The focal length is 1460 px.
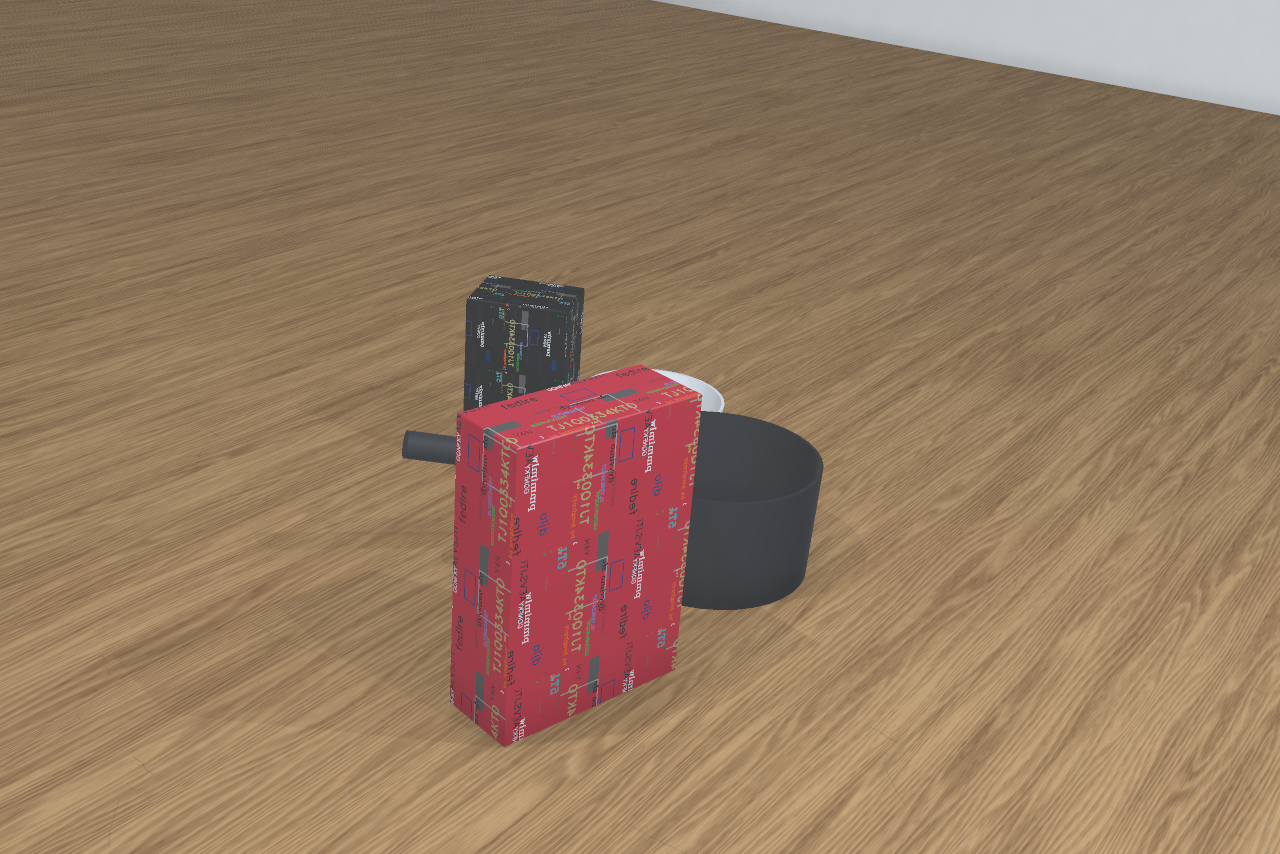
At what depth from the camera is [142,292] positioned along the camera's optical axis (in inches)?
66.04

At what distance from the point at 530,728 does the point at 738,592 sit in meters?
0.232

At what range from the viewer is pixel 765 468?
1.253m

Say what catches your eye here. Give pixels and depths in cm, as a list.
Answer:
- box (569, 546): 93.5 cm

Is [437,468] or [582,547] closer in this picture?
[582,547]

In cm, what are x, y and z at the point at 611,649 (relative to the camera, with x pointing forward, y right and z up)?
(100.2, -2.0, -15.3)

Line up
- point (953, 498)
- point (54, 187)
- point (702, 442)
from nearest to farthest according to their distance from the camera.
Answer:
1. point (702, 442)
2. point (953, 498)
3. point (54, 187)

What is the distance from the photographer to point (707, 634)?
3.634ft

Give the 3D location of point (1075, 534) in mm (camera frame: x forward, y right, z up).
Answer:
(1302, 388, -96)

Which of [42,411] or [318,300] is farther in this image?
[318,300]

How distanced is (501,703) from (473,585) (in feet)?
0.263

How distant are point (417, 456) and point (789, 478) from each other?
0.324 meters

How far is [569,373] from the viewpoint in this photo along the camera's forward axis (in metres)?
1.295

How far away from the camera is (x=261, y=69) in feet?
9.244

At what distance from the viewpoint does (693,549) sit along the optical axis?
44.05 inches

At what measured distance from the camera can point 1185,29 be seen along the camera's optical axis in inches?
126.83

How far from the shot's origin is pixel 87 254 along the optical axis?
178.1cm

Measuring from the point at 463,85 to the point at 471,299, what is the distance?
1669 millimetres
